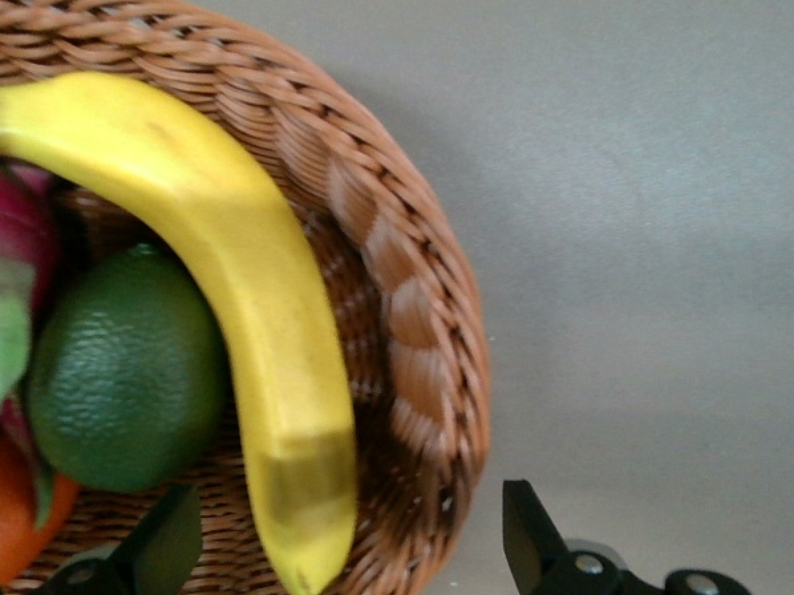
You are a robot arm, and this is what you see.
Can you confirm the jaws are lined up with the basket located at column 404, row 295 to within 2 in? no
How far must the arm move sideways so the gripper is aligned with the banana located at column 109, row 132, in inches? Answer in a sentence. The lateral offset of the banana located at column 109, row 132 from the gripper fingertips is 2.8 in to the left.
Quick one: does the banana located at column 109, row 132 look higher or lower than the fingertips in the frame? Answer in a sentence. The banana located at column 109, row 132 is higher in the frame.
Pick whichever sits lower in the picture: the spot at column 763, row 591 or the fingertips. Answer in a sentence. In the picture, the spot at column 763, row 591 appears lower than the fingertips.
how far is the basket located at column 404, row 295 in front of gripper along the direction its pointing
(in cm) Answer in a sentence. The forward distance from the fingertips along the gripper's pointing direction to the basket located at column 404, row 295 is 0.8 cm.
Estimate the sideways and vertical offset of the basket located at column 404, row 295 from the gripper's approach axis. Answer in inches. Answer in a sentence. The gripper should go 0.7 in to the right and 2.4 in up.
